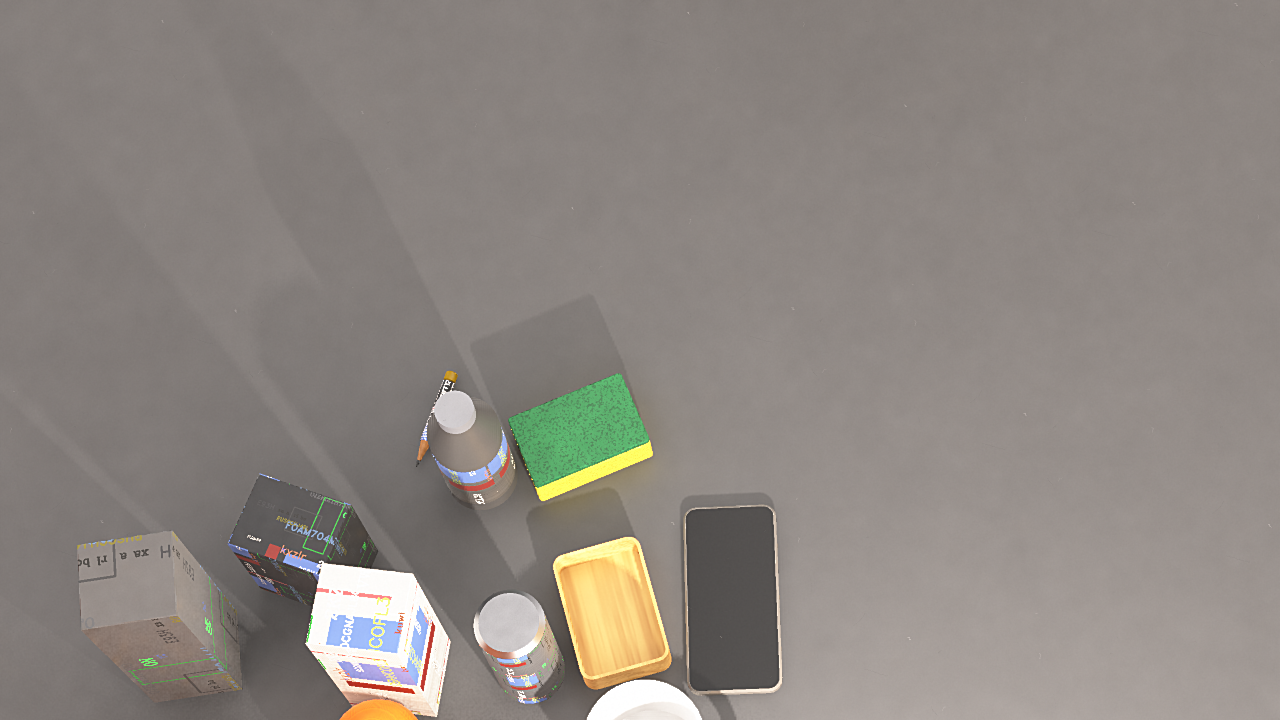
Could you work out the distance between the tray at <612, 613> and the point at <625, 263>? Round it.
Answer:
0.3 m
Could you work out the distance between the point at <624, 661> and the box at <159, 616>? Round it.
Answer:
0.4 m
Could you work out the distance between the can at <519, 646> and the point at <927, 200>? Round it.
Answer:
0.5 m
Could you work out the distance between the point at <487, 572> and the point at <690, 486>? Round it.
Answer:
0.2 m
